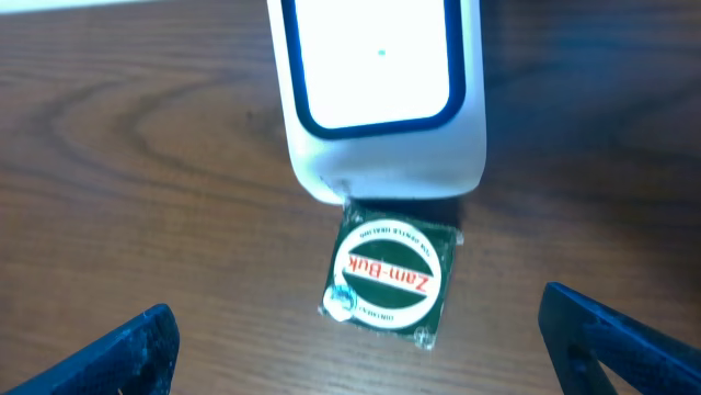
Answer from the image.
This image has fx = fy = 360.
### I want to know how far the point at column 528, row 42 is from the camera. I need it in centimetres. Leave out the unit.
21.2

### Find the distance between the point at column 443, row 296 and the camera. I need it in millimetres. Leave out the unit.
179

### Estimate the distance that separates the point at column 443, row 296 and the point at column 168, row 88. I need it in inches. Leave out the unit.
9.5

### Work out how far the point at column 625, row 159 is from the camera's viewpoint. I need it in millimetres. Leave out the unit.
192

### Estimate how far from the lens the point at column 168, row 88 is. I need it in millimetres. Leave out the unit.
265

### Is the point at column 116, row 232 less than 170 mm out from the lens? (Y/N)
N.

